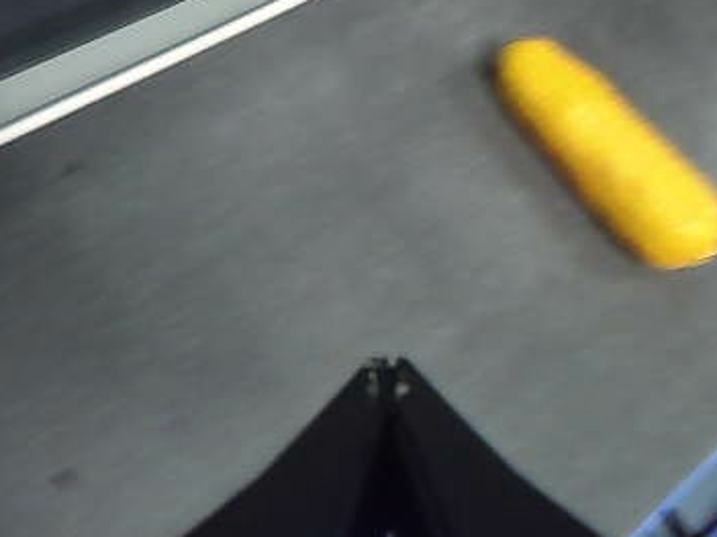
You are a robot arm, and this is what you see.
Query: The corn — how wide is it in reality?
1: 9.1 cm
2: 2.4 cm
3: 4.7 cm
4: 17.5 cm
Result: 3
Query: I'd like the distance from the camera to the corn.
1: 92.4 cm
2: 62.9 cm
3: 29.2 cm
4: 42.9 cm
Result: 4
Query: How much does the corn measure along its longest side?
1: 13.8 cm
2: 6.3 cm
3: 9.3 cm
4: 20.4 cm
Result: 1
